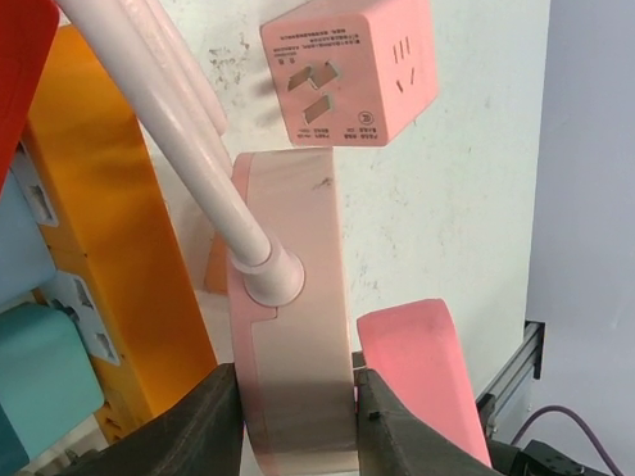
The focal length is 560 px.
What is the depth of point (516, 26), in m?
0.531
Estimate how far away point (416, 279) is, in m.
0.449
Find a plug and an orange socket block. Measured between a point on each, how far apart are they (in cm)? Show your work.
Plug: pixel (350, 46), depth: about 23.8 cm
Orange socket block: pixel (112, 241), depth: about 16.1 cm
Difference in the image plane: about 12.0 cm
Depth difference = 23.8 - 16.1 = 7.7 cm
Straight-line distance = sqrt(difference in the image plane^2 + depth difference^2) = sqrt(12.0^2 + 7.7^2) = 14.3 cm
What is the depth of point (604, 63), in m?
0.656
